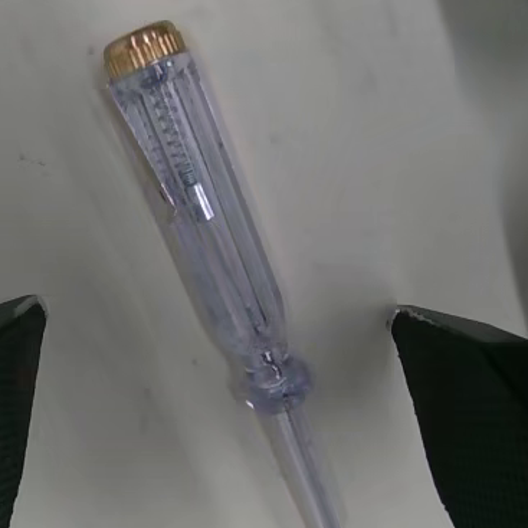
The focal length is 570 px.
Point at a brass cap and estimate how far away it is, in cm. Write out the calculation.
Location: (154, 42)
Edge pixels: (103, 64), (179, 32)
Size in pixels = sqrt((179 - 103)^2 + (64 - 32)^2) = 82 px
Real size: about 1.3 cm
Distance = focal length * real size / size in pixels = 570 * 1.3 / 82 = 9.0 cm
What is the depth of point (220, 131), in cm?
9.2
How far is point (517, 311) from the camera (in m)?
0.099
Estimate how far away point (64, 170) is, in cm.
9.3
